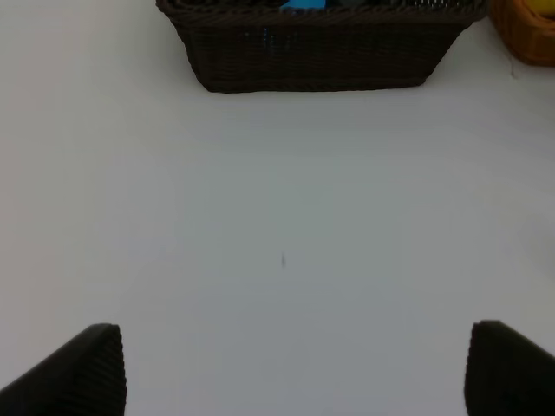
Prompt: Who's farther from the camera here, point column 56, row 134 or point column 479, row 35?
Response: Point column 479, row 35

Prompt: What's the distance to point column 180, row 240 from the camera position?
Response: ~43.2 cm

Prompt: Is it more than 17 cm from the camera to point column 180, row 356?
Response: Yes

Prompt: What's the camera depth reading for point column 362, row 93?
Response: ~55.1 cm

